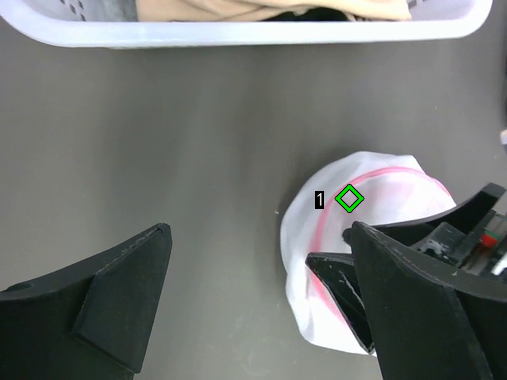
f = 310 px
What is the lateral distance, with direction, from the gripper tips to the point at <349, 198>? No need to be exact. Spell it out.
Right three inches

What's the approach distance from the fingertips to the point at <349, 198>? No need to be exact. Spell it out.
Three inches

